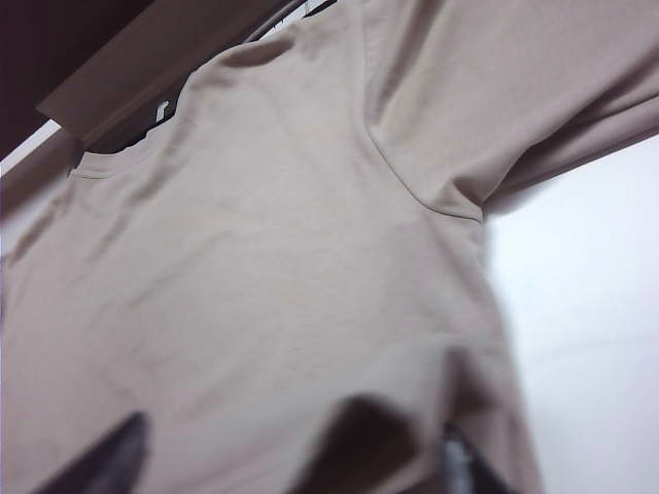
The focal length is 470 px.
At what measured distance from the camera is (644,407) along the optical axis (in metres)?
0.164

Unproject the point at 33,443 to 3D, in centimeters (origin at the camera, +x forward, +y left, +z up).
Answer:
(36.2, 23.4, -15.3)

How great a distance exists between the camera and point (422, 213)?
0.235 meters

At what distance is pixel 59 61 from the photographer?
0.488 m

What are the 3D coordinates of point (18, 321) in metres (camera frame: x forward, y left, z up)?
(0.479, 0.324, -0.078)

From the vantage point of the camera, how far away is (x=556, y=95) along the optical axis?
0.710ft

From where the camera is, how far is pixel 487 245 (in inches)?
8.71

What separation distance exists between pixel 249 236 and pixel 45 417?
8.78 inches

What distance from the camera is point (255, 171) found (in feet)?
1.153

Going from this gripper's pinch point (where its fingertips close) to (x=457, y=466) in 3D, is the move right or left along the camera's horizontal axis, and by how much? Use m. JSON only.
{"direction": "right", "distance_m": 0.032}

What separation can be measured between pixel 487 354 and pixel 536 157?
0.310 ft

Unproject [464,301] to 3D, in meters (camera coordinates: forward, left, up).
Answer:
(0.202, -0.056, -0.024)

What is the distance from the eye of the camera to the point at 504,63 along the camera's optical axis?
9.97 inches

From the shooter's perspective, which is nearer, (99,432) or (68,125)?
(99,432)

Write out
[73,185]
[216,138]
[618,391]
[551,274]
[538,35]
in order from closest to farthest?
[618,391] → [551,274] → [538,35] → [216,138] → [73,185]

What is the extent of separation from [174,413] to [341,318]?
12.8 centimetres

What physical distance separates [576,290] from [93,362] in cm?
33.4

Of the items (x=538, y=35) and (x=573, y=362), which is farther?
(x=538, y=35)

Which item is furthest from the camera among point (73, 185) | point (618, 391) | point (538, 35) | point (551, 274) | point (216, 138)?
point (73, 185)

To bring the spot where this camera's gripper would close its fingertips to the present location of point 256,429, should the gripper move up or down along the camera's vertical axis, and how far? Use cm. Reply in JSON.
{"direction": "down", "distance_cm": 5.9}

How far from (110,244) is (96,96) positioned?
18.9 cm

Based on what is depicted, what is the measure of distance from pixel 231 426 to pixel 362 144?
182 mm

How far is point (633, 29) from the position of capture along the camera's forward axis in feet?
0.675

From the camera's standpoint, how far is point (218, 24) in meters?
0.433

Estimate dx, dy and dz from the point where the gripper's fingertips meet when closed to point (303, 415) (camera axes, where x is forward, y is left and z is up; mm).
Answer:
(135, 7, -46)

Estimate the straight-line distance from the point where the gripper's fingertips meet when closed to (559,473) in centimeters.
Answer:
12.6
